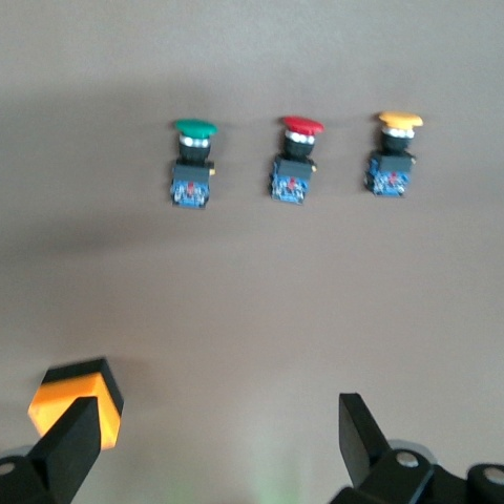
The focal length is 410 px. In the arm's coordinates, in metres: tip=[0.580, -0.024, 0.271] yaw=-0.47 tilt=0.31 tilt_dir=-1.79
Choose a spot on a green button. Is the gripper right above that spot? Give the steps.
Green button: at (195, 128)
Spot straight below the gripper: (210, 204)
Offset right in the picture: about -0.010 m
Offset up in the picture: about 0.079 m
Picture right, in the arm's axes = (cos(yaw), sin(yaw)) = (cos(-0.47), sin(-0.47)) = (0.892, -0.453)
Picture up, in the arm's axes = (-sin(yaw), cos(yaw)) = (0.453, 0.892)
Move = offset right * picture right + offset up * picture up = -0.010 * (0.892, -0.453) + 0.079 * (0.453, 0.892) = (0.027, 0.075) m
Target = tip + move = (0.580, -0.024) + (0.027, 0.075) = (0.607, 0.051) m
Length of the move = sqrt(0.027^2 + 0.075^2) = 0.080 m
Lined up (within 0.02 m)? 0.080 >= 0.02, so no
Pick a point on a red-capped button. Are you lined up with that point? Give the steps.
Red-capped button: at (298, 125)
Spot straight below the gripper: (210, 204)
Offset right in the picture: about 0.082 m
Offset up in the picture: about 0.079 m
Picture right, in the arm's axes = (cos(yaw), sin(yaw)) = (cos(-0.47), sin(-0.47)) = (0.892, -0.453)
Picture up, in the arm's axes = (-sin(yaw), cos(yaw)) = (0.453, 0.892)
Move = offset right * picture right + offset up * picture up = 0.082 * (0.892, -0.453) + 0.079 * (0.453, 0.892) = (0.109, 0.033) m
Target = tip + move = (0.580, -0.024) + (0.109, 0.033) = (0.689, 0.009) m
Length of the move = sqrt(0.109^2 + 0.033^2) = 0.114 m
Lined up (within 0.02 m)? 0.114 >= 0.02, so no
